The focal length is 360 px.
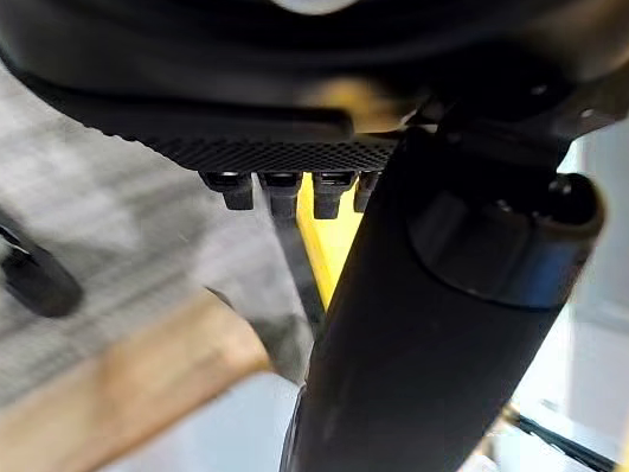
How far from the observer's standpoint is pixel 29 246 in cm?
47.1

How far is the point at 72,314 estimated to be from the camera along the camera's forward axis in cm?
52.7

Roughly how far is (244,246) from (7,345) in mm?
370

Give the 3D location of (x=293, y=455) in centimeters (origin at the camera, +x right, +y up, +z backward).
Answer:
(-0.5, -5.3, -8.4)

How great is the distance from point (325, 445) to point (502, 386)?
1.48 inches

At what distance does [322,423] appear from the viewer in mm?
73

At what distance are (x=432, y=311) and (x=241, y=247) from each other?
1.987ft

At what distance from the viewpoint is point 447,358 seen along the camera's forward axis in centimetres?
6.2

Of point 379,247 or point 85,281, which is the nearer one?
point 379,247

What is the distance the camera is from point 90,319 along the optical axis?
1.770 ft

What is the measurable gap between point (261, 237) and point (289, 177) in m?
0.527

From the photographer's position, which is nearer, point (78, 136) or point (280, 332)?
point (78, 136)

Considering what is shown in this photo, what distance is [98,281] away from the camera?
1.763 feet

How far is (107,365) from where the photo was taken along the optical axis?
0.506m

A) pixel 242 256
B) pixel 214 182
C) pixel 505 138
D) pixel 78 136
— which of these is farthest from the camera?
pixel 242 256

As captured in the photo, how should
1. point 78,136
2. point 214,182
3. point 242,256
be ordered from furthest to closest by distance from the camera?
point 242,256 → point 78,136 → point 214,182

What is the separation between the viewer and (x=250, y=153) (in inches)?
3.49

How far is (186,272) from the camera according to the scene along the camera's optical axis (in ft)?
1.977

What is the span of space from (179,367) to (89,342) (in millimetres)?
195

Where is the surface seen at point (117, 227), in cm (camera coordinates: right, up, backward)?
(-29.8, 1.3, -53.8)

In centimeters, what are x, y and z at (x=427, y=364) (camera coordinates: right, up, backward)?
(2.0, -2.3, -6.3)

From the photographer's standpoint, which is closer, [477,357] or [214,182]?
[477,357]

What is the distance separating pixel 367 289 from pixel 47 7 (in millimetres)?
61
